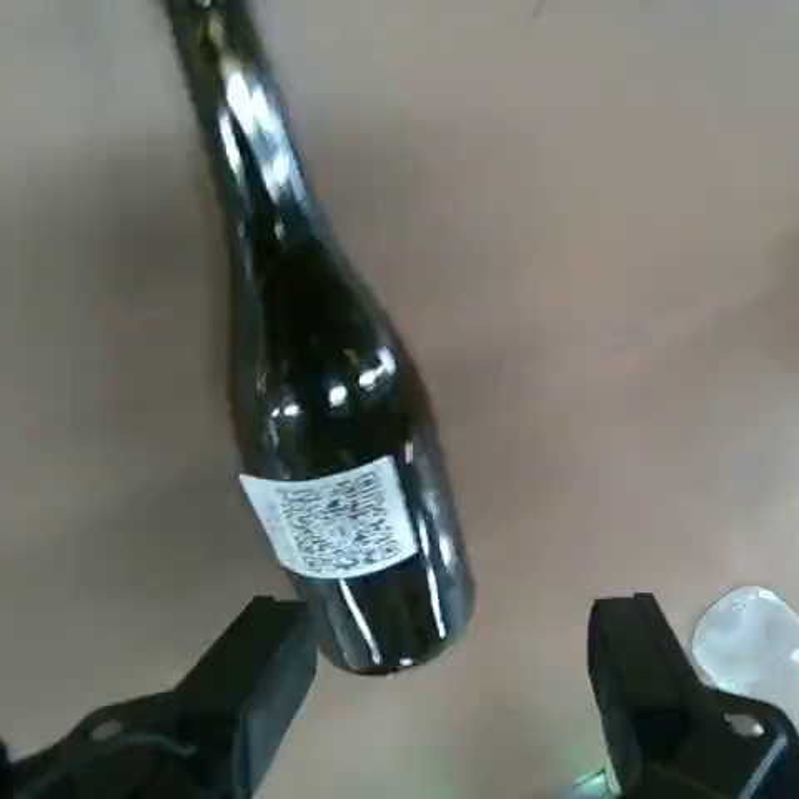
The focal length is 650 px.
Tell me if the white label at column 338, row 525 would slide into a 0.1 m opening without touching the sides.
Yes
